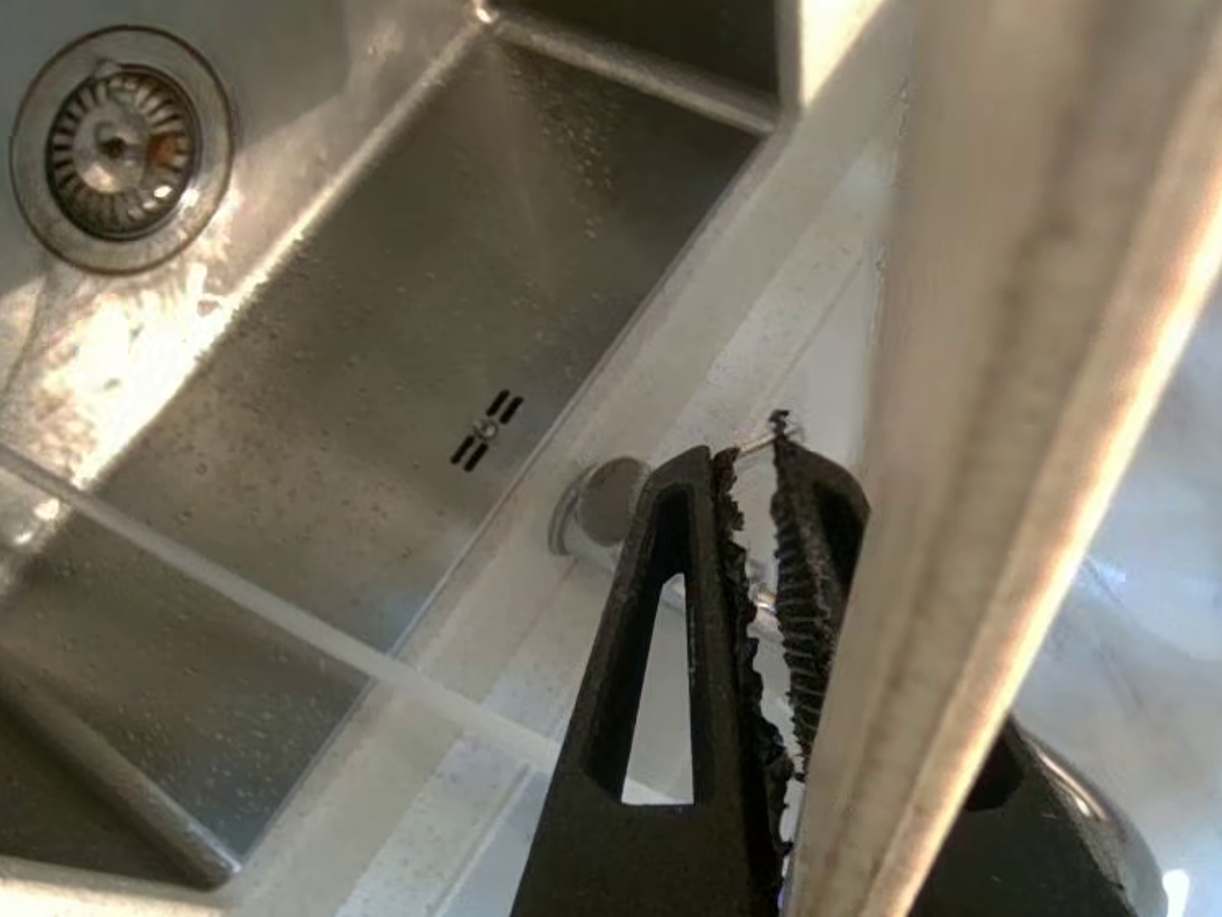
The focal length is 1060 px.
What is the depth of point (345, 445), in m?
0.553
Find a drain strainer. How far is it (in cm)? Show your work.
Position in the image: (123, 112)
Edges: (121, 28), (121, 271)
Apparent size = 271 - 28 = 243 px
True size ≈ 11.2 cm
Depth = focal length * true size / apparent size = 1060 * 11.2 / 243 = 48.9 cm
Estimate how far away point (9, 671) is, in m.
0.521
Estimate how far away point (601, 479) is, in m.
0.543
